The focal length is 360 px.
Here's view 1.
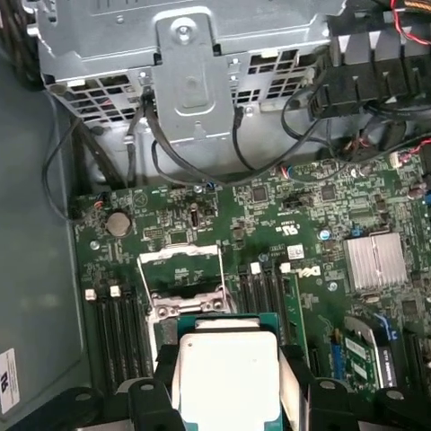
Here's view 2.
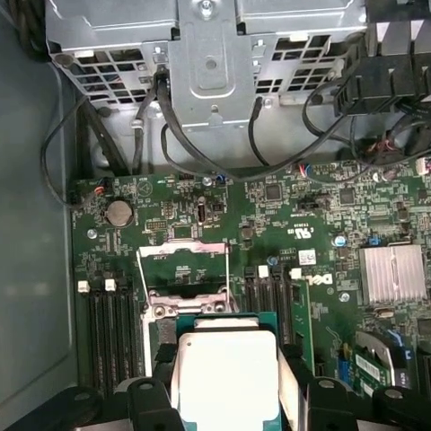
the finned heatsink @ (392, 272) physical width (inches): 1.8
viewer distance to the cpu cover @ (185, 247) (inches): 11.1
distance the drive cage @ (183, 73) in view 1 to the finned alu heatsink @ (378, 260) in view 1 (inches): 8.3
